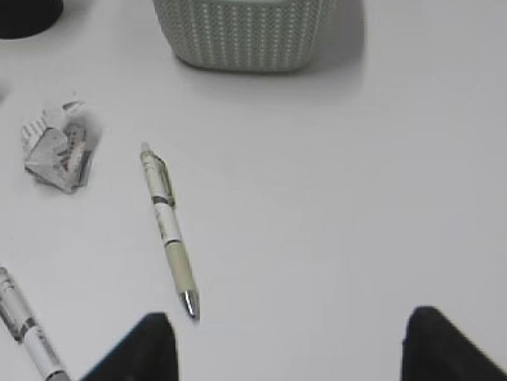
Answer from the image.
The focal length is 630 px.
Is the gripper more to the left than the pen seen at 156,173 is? no
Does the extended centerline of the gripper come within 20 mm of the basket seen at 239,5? no
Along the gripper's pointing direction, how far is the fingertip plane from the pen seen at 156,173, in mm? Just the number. 314
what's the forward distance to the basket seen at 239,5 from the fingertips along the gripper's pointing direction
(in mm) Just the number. 373
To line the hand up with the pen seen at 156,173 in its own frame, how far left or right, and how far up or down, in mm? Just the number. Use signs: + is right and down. [-89, 73]
